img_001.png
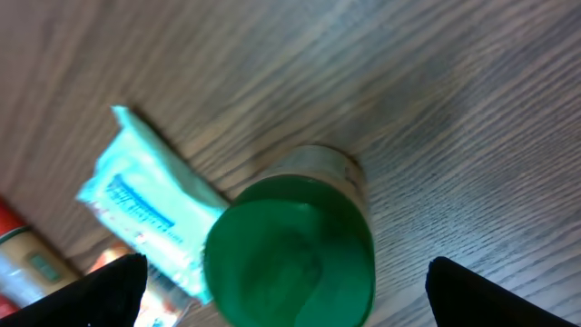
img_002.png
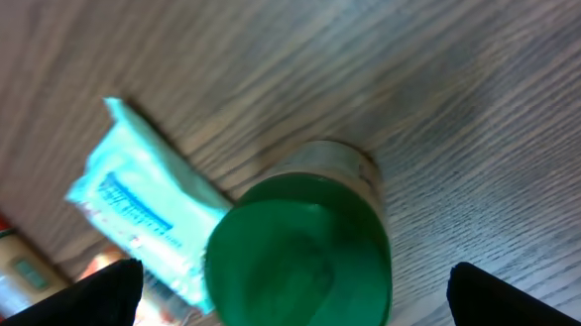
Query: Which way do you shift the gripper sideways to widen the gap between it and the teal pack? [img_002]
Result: Right.
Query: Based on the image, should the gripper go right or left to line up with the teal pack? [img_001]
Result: Left.
